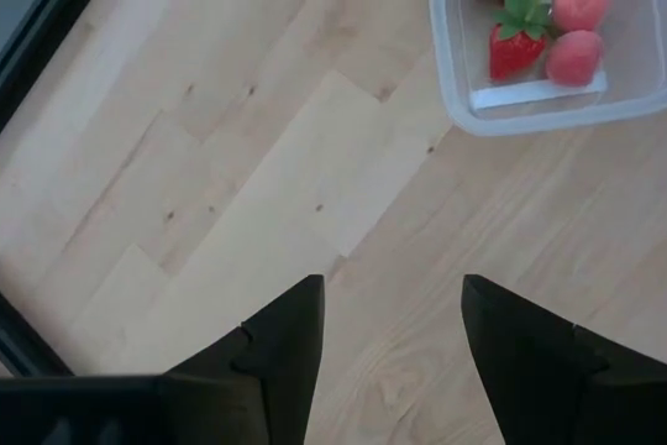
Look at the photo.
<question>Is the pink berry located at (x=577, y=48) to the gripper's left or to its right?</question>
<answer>right</answer>
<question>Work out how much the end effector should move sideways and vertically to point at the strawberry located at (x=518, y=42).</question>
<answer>right 8.0 cm, then up 7.7 cm</answer>
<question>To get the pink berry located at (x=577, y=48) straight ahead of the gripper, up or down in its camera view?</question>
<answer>up</answer>
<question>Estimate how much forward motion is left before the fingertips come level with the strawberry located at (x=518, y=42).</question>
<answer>about 15.5 cm</answer>
